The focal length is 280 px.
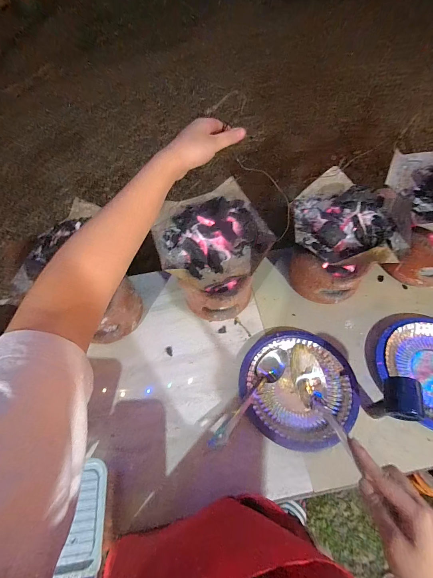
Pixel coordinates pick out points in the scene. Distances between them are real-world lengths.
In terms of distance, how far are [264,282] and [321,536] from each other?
3.341ft

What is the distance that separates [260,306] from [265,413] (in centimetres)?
27.1

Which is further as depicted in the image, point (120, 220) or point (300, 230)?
point (300, 230)

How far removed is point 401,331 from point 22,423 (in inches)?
29.17

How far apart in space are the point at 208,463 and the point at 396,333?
0.516 meters

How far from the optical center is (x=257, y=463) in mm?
555

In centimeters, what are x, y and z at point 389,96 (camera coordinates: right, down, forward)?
(36.8, -41.0, 58.8)

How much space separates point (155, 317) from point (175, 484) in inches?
14.77

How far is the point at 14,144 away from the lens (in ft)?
2.137

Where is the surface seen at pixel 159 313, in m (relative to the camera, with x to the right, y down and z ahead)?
(-0.154, 0.068, 0.750)

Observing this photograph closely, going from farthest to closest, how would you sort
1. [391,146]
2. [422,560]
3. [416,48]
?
[391,146], [416,48], [422,560]

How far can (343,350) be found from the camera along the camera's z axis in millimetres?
664

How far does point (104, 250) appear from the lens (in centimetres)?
26.6

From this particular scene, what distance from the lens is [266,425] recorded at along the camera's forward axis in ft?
1.881

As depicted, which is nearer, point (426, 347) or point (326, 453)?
point (326, 453)

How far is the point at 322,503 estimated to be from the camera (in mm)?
1097

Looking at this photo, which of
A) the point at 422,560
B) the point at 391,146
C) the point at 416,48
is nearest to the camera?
the point at 422,560

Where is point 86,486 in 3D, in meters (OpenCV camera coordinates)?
(-0.216, 0.328, 0.459)

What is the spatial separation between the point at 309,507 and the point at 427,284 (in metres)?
0.961

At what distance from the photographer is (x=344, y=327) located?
0.710 meters

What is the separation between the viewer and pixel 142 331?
0.725m

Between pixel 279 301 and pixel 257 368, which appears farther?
pixel 279 301

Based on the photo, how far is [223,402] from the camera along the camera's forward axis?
61.7 centimetres
